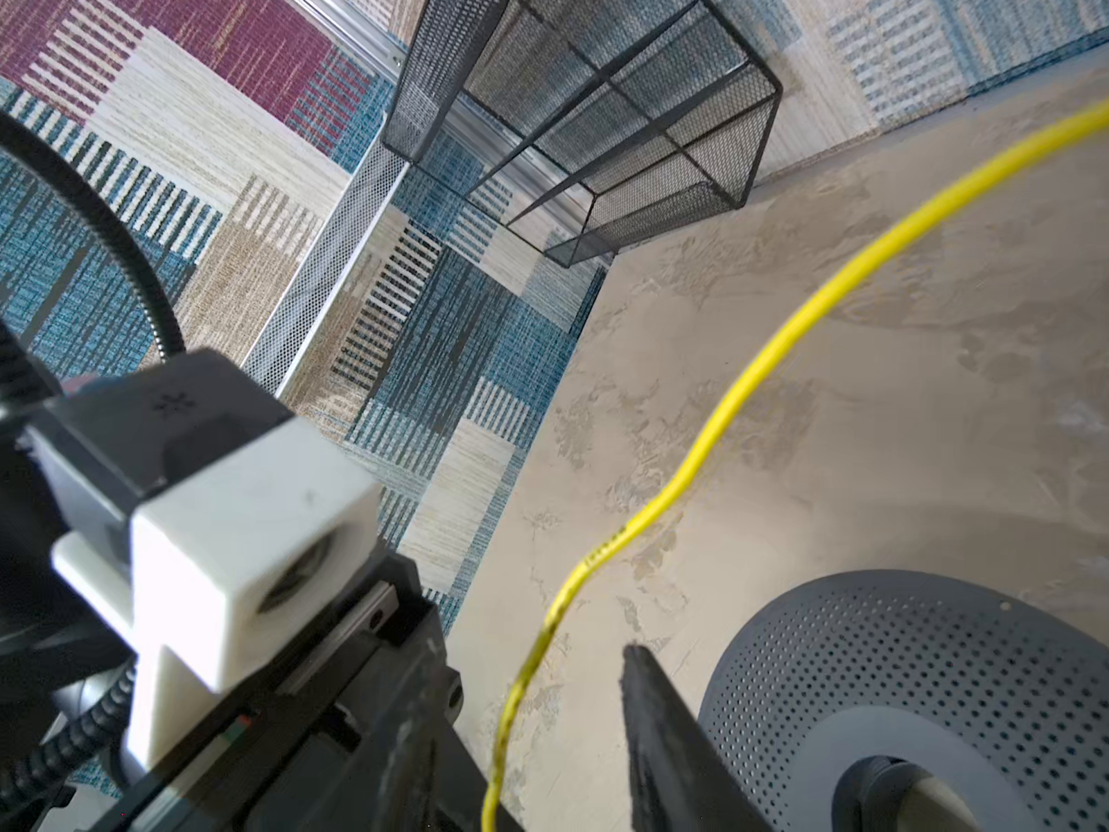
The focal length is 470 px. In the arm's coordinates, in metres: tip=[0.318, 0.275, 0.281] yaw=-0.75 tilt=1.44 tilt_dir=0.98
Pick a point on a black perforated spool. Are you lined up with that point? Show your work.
Black perforated spool: pixel (904, 665)
Where the gripper would land if it went straight down: (529, 678)
Offset right in the image ≈ 0.016 m
Offset up in the image ≈ 0.049 m
Image right, in the arm's axes = (cos(yaw), sin(yaw)) = (cos(-0.75), sin(-0.75)) = (0.732, -0.682)
Image up, in the arm's axes = (-sin(yaw), cos(yaw)) = (0.682, 0.732)
Move = offset right × image right + offset up × image up = 0.016 × (0.732, -0.682) + 0.049 × (0.682, 0.732) = (0.045, 0.025) m
Target = tip + move = (0.318, 0.275) + (0.045, 0.025) = (0.363, 0.300) m
Distance to move = √(0.045² + 0.025²) = 0.051 m
Lined up (within 0.02 m)? 0.051 ≥ 0.02, so no
